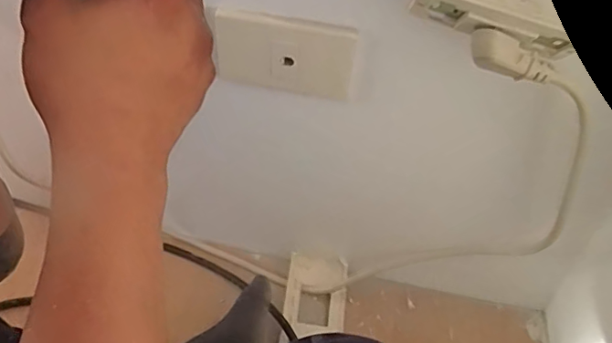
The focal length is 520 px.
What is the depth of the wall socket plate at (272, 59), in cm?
45.2
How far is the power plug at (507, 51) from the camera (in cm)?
33.8
